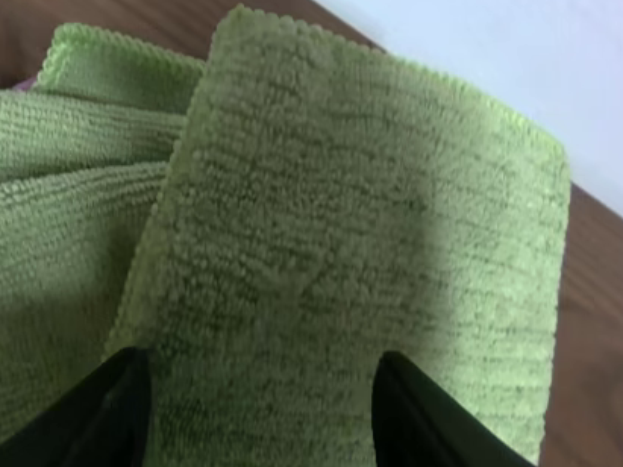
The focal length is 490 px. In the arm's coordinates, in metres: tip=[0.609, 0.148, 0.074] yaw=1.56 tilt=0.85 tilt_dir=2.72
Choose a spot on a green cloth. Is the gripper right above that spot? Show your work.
Green cloth: pixel (273, 319)
Where the gripper would land: (253, 373)
Error right in the picture ≈ 0.002 m
Error up in the picture ≈ 0.010 m
Picture right, in the arm's axes = (cos(yaw), sin(yaw)) = (cos(1.56), sin(1.56)) = (0.011, 1.000)
Picture up, in the arm's axes = (-sin(yaw), cos(yaw)) = (-1.000, 0.011)
Move = error right × picture right + error up × picture up = 0.002 × (0.011, 1.000) + 0.010 × (-1.000, 0.011) = (-0.010, 0.002) m
Goal = tip + move = (0.609, 0.148) + (-0.010, 0.002) = (0.599, 0.150) m
Distance to move = √((-0.010)² + 0.002²) = 0.010 m
Lined up (within 0.02 m)? 0.010 < 0.02, so yes
